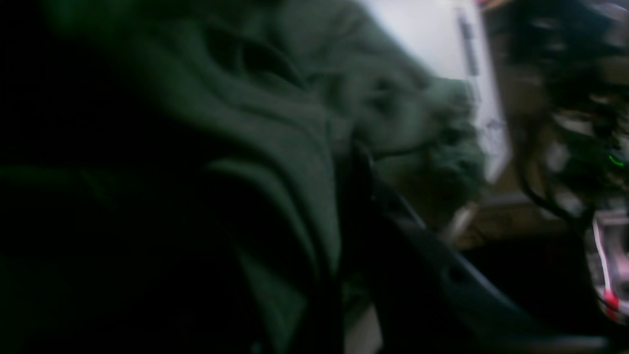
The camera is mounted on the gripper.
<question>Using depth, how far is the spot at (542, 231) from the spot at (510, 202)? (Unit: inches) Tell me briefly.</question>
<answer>Straight-line distance, the spot at (542, 231) to the spot at (510, 202): 4.6 inches.</answer>
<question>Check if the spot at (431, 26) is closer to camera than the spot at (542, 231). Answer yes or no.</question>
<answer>yes</answer>
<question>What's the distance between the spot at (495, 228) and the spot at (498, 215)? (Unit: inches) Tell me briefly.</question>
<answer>distance from the spot at (495, 228) to the spot at (498, 215) is roughly 1.8 inches</answer>
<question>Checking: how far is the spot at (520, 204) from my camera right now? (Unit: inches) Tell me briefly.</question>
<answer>The estimated depth of the spot at (520, 204) from the camera is 32.5 inches.</answer>
